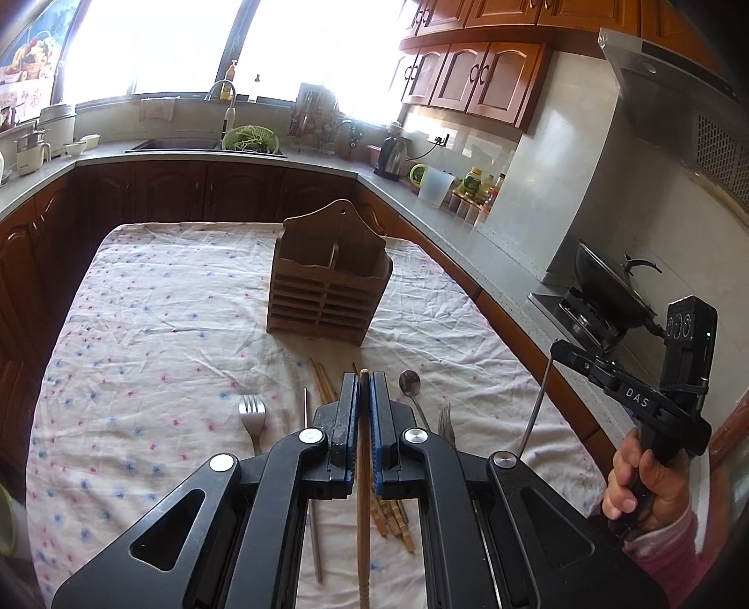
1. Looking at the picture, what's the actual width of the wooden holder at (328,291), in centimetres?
14.5 cm.
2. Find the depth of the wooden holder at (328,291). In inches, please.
14.3 in.
